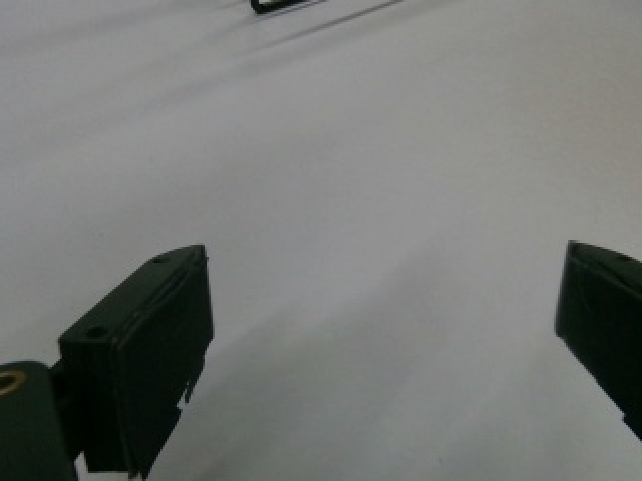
what's the real distance the surface at (5,53) to the surface at (578,279)
Use centimetres. Return JSON.
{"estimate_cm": 23.0}

How much distance separates the camera from the surface at (578,279) in centimetres? Return JSON.
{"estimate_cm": 8.4}

Roughly how far is the surface at (588,429) from the surface at (181,271) in the actual scene in centimetres? Return JSON.
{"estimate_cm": 12.1}

